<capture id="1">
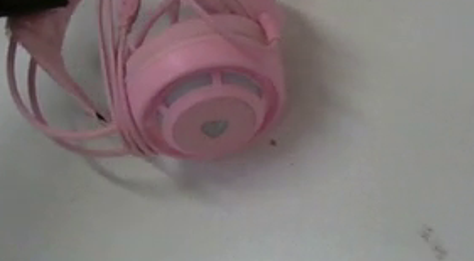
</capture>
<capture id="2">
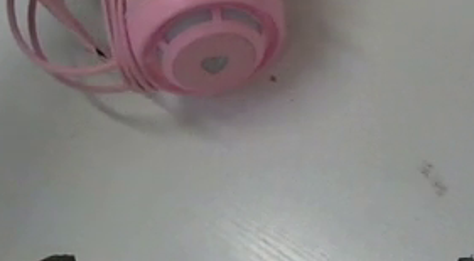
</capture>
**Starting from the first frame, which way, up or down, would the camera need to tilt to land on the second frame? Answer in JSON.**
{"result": "down"}

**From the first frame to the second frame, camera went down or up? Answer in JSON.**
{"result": "down"}

